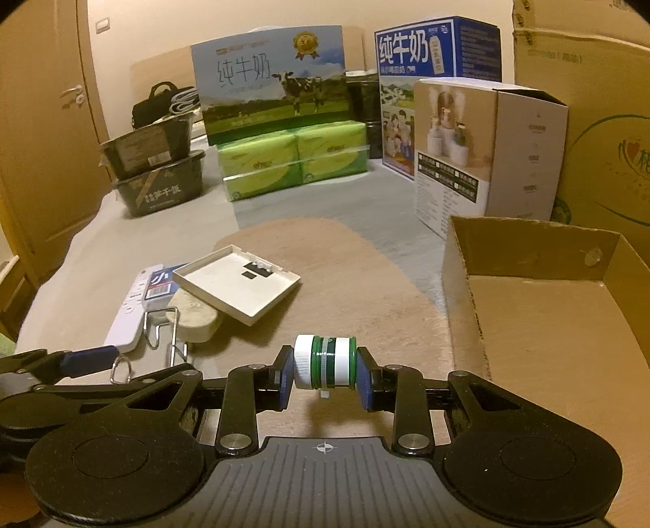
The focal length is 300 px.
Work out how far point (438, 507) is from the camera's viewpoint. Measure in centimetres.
3.8 centimetres or so.
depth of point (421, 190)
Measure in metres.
Point (421, 190) sits about 0.352 metres away.
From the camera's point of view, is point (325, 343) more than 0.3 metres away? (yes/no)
No.
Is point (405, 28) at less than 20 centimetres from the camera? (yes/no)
No.
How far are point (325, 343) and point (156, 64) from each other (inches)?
Roughly 67.5 inches in a straight line.
